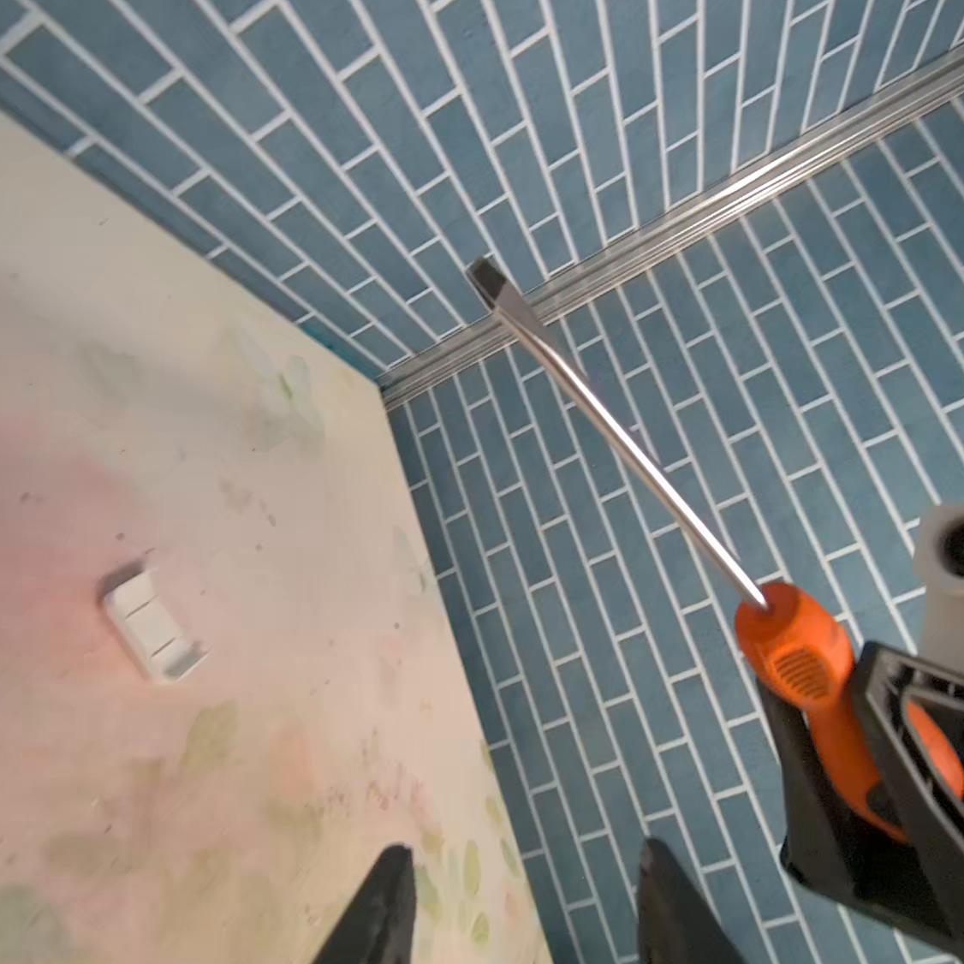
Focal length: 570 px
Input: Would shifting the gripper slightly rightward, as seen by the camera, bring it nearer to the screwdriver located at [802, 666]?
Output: yes
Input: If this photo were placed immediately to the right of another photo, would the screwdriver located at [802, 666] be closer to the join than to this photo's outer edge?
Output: no
